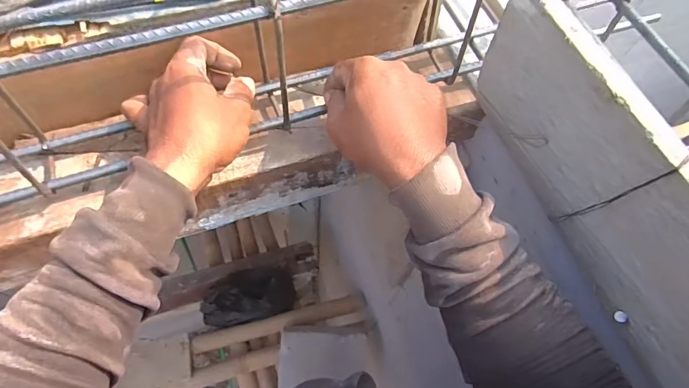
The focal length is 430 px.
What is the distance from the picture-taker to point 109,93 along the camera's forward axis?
0.426m

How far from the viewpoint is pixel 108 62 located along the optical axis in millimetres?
403

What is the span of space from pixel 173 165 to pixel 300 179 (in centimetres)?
16.7

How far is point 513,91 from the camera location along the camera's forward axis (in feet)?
1.272

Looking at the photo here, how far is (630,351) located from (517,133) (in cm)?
20.7

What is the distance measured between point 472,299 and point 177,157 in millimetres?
246

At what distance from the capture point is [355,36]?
47.6 cm

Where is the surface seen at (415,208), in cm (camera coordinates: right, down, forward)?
(5.4, 1.1, 32.3)

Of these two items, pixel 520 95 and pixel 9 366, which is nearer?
pixel 9 366

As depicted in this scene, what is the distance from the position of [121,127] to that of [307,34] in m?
0.206

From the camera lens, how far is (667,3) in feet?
4.948

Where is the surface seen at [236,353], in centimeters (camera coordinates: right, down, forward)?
(-35.4, 52.0, 140.2)

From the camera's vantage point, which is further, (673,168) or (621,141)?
(621,141)

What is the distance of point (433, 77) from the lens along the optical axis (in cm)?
45.9

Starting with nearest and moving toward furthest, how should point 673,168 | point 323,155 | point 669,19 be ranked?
point 673,168, point 323,155, point 669,19

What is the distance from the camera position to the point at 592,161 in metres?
0.320

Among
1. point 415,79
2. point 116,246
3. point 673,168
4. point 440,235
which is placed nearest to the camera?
point 673,168

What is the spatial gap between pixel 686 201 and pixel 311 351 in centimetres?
119.6

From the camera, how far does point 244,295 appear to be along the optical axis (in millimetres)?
1389

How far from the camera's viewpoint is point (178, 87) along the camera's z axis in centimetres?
34.1

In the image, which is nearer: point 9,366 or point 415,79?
point 9,366

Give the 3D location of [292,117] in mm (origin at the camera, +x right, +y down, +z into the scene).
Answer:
(-52, -75, 423)

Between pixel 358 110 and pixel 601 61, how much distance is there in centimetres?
17.2
